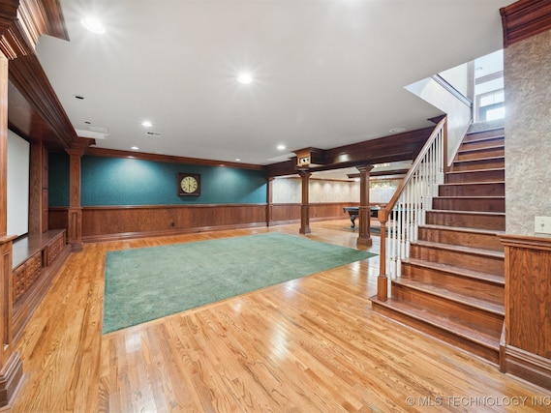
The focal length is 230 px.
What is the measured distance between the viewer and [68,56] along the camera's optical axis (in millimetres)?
1965

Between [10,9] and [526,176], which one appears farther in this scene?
[526,176]

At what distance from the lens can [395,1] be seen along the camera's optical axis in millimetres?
1439

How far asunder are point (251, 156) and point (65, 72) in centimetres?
483

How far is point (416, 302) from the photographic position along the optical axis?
226 cm

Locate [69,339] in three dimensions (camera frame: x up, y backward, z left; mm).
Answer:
(-1099, -1861, 1713)

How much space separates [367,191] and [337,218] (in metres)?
6.12

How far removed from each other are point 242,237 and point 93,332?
4730 millimetres

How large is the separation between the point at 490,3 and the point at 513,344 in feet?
7.41

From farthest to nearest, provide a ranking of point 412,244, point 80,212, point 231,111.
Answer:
point 80,212 > point 231,111 > point 412,244

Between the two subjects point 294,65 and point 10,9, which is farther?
point 294,65

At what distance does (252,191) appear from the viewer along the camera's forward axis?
867cm

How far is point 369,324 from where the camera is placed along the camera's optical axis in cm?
214

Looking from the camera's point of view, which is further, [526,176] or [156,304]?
[156,304]

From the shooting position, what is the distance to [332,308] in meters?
2.45

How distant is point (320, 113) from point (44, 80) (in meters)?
3.22

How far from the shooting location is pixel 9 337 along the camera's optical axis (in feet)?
4.59

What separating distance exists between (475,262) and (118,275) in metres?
4.45

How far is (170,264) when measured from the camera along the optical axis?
3931mm

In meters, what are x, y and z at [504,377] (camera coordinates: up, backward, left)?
(-1.13, -1.52, -1.51)

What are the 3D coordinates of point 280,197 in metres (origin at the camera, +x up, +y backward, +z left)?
(0.38, -9.78, -0.20)

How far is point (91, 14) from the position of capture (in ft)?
4.94

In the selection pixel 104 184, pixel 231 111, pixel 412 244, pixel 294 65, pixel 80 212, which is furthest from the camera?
pixel 104 184
